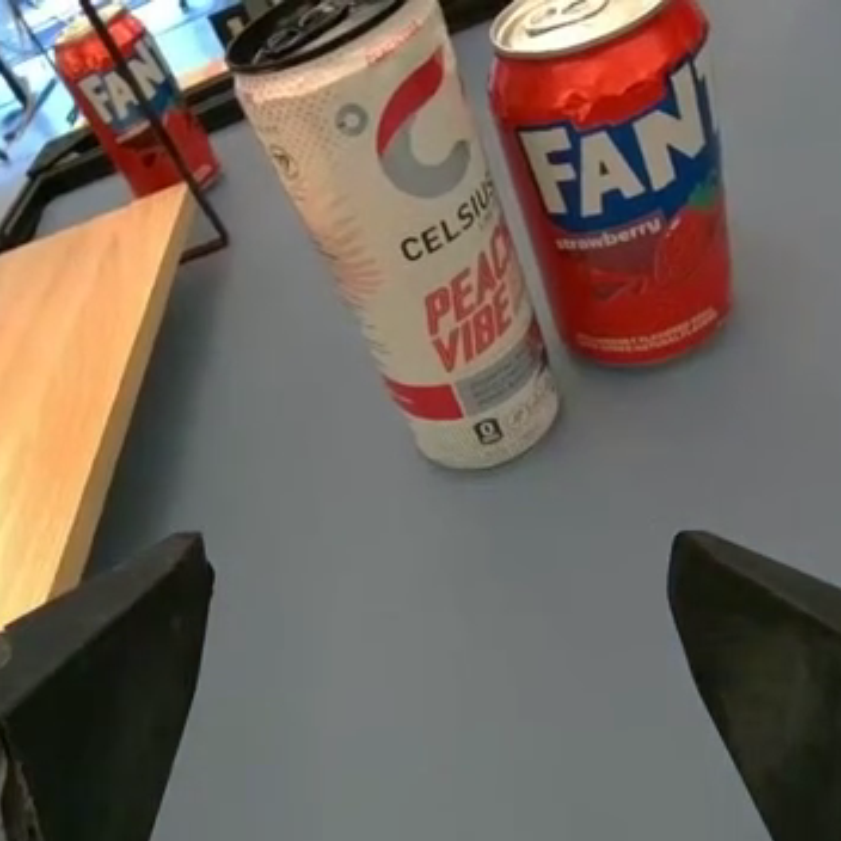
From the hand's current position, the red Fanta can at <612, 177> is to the right.
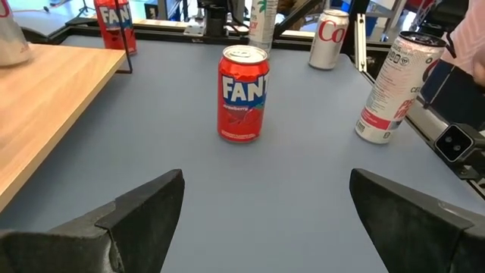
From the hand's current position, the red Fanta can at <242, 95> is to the left.
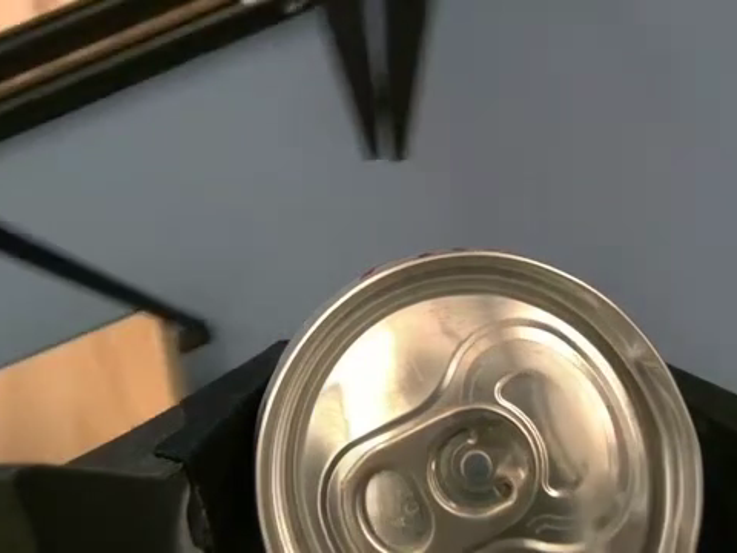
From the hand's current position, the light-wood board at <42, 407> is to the left.
